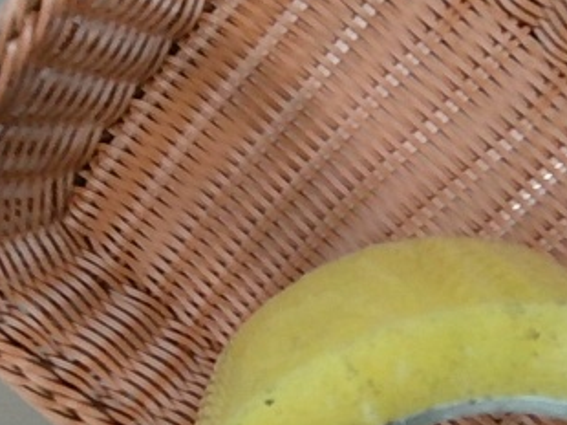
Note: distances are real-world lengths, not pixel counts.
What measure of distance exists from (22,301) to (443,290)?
7.30 inches

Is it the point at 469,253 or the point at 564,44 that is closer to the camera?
the point at 469,253

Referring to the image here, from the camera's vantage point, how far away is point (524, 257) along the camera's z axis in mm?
131

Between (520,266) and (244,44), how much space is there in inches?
6.74

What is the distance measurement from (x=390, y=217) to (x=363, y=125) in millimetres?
37

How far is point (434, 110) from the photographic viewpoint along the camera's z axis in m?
0.27

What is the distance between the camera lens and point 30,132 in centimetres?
24.8

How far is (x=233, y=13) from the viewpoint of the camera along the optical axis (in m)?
0.27

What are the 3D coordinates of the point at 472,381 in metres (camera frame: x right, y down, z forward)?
(0.028, 0.025, 0.103)

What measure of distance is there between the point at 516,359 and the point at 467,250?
33 mm

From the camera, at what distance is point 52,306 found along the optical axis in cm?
25.9

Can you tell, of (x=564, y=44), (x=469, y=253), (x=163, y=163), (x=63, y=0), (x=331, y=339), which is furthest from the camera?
(x=163, y=163)

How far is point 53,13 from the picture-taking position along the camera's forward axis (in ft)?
0.71

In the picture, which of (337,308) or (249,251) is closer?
(337,308)

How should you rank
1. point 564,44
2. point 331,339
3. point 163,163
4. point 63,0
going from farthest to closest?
point 163,163 > point 564,44 > point 63,0 > point 331,339

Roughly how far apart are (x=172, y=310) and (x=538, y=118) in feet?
0.52

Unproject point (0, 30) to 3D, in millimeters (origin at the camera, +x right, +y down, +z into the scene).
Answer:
(-86, -55, 215)

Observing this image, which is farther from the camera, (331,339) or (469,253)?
(469,253)

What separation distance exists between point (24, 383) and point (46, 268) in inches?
1.88

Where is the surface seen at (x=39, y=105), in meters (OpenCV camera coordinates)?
(-0.083, -0.036, 0.241)

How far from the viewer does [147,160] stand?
27.8cm

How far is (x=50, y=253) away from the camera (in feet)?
0.89

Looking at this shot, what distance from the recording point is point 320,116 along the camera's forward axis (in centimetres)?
26.9
